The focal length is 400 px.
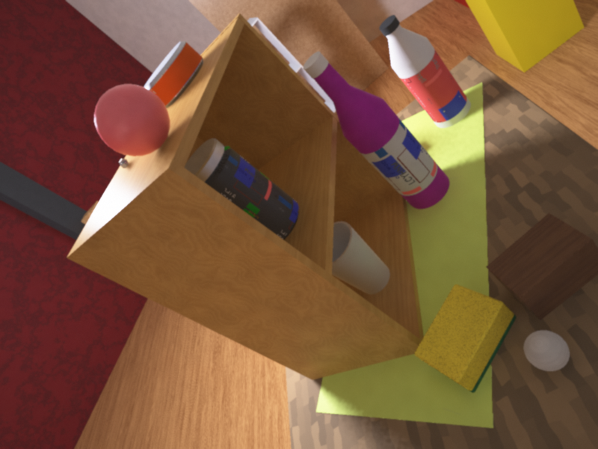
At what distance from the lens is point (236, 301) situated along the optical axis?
1.540ft

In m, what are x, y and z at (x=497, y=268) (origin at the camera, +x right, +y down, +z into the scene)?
(0.225, 0.050, 0.452)

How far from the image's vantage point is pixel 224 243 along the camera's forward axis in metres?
0.39

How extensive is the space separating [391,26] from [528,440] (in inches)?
22.81

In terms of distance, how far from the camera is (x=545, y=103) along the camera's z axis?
58.05 inches

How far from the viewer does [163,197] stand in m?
0.34

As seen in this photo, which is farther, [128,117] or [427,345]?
[427,345]

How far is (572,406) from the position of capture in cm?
38.5

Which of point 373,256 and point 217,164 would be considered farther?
point 373,256

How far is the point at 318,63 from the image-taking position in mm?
517

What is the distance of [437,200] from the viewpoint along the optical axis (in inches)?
25.51

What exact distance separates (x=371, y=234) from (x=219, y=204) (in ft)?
1.35

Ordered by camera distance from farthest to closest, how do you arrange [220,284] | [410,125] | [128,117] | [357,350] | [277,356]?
[410,125], [277,356], [357,350], [220,284], [128,117]

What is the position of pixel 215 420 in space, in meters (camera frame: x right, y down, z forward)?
(-0.377, 0.889, 1.808)

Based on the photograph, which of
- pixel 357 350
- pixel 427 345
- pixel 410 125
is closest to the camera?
pixel 427 345

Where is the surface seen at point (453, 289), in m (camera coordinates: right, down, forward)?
(0.192, 0.081, 0.498)

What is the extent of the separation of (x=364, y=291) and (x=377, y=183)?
20.2 centimetres

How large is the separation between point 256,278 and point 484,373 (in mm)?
281

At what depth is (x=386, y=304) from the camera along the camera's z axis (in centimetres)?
59.6

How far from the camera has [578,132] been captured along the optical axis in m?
1.31

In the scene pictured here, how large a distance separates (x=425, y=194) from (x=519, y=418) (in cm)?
33.7

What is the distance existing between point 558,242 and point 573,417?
0.555ft

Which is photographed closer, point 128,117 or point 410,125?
point 128,117
